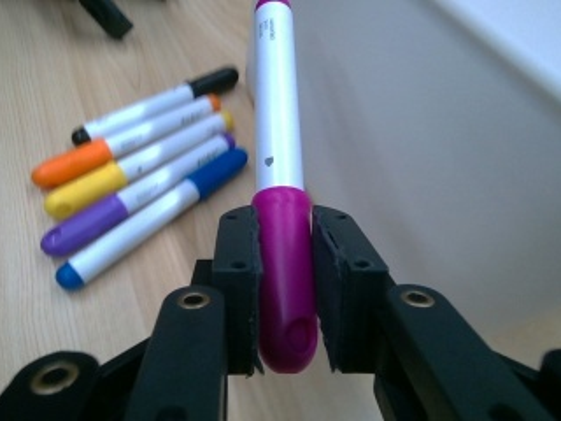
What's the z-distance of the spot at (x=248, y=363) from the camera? The spot at (x=248, y=363) sits about 76mm away.
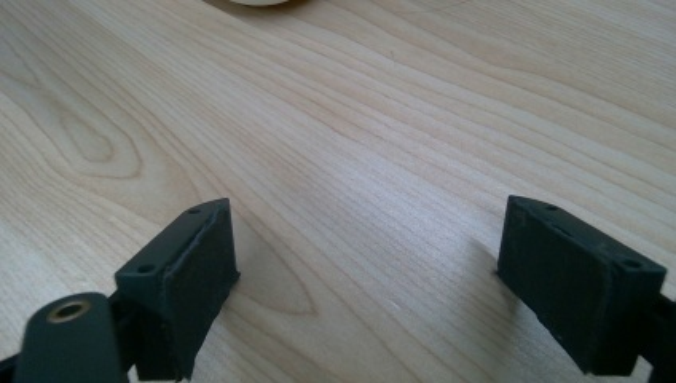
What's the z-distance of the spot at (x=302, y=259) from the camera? The spot at (x=302, y=259) sits about 104mm away.
